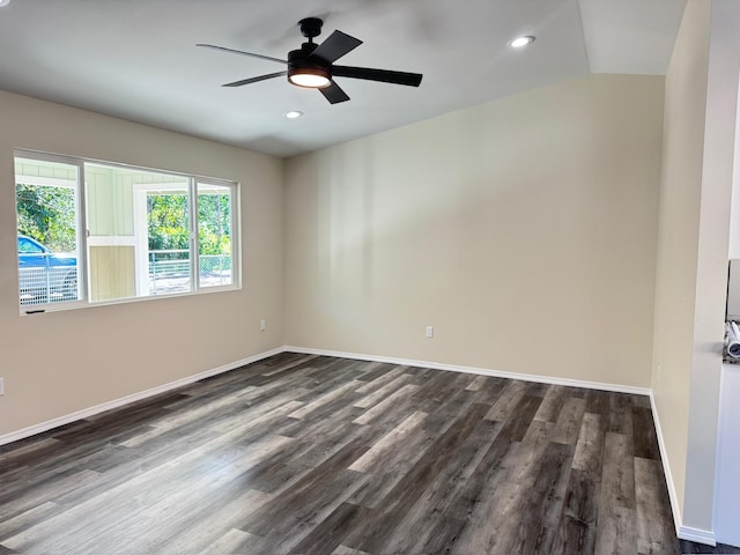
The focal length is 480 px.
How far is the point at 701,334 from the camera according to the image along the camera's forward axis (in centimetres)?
212

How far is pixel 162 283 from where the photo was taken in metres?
4.49

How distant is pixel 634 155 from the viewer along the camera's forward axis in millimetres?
4246

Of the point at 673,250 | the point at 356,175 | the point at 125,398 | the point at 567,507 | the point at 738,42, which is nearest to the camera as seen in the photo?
the point at 738,42

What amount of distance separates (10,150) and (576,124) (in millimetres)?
4540

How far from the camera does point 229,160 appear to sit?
16.7 feet

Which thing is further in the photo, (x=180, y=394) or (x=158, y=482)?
(x=180, y=394)

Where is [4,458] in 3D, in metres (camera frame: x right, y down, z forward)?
(-2.31, 1.14, 3.00)

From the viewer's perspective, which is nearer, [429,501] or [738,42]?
[738,42]

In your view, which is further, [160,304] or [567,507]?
[160,304]

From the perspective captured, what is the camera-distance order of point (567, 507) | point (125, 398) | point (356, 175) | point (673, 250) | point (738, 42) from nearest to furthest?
point (738, 42) < point (567, 507) < point (673, 250) < point (125, 398) < point (356, 175)

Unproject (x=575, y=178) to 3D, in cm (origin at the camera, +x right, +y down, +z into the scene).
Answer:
(193, -93, 447)

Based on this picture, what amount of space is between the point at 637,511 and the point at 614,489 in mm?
214

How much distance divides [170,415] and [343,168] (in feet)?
10.6

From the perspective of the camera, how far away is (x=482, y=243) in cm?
488

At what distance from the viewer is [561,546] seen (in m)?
2.16

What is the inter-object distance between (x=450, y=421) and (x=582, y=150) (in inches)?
109

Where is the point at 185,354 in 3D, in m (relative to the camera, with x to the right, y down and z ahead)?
(-1.79, 0.75, 4.63)

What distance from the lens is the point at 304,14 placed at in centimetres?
267

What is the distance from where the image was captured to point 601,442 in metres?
3.29

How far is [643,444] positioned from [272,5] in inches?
142

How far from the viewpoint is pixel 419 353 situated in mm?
5297

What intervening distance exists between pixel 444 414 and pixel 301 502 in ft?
5.33
